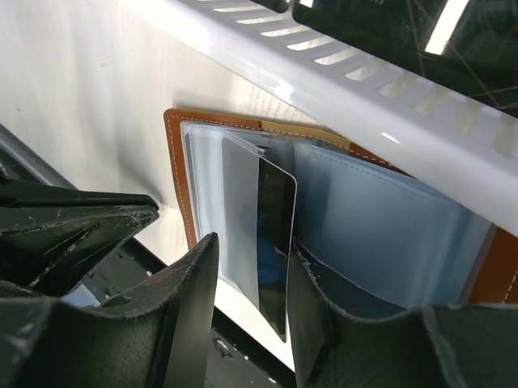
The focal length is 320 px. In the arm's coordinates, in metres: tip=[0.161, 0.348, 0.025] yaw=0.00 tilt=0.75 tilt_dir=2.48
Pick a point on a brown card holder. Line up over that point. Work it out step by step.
Brown card holder: at (491, 282)
Where the gripper would land: (251, 239)
Error right in the image ≈ 0.091 m
Error up in the image ≈ 0.015 m (as if seen from straight overhead; perspective puts the point's pixel below the landing spot)
Image right, in the arm's axes = (cos(yaw), sin(yaw)) = (cos(0.00), sin(0.00)) = (1.000, 0.000)
Image up, in the arm's axes = (-sin(yaw), cos(yaw)) = (0.000, 1.000)
Move = error right × image right + error up × image up = 0.091 × (1.000, 0.000) + 0.015 × (0.000, 1.000) = (0.091, 0.015) m
Goal = tip + move = (0.161, 0.348) + (0.091, 0.015) = (0.252, 0.363) m
Length of the move = √(0.091² + 0.015²) = 0.092 m
Lined up already (within 0.02 m)? 0.092 ≥ 0.02, so no
